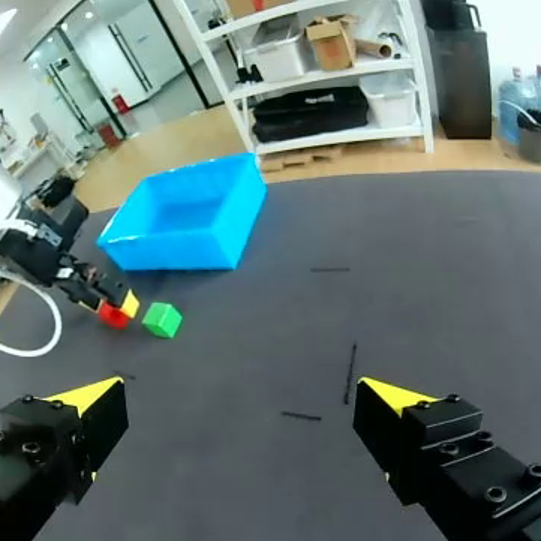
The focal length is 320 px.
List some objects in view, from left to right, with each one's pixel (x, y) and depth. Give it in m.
green cube: [164, 321]; 0.355 m
blue plastic bin: [201, 215]; 0.515 m
clear plastic storage box: [279, 50]; 1.303 m
black bag: [315, 111]; 1.659 m
cardboard box: [334, 48]; 1.223 m
white metal shelf: [366, 65]; 1.253 m
white metal shelf: [370, 132]; 1.588 m
clear plastic storage box: [391, 98]; 1.380 m

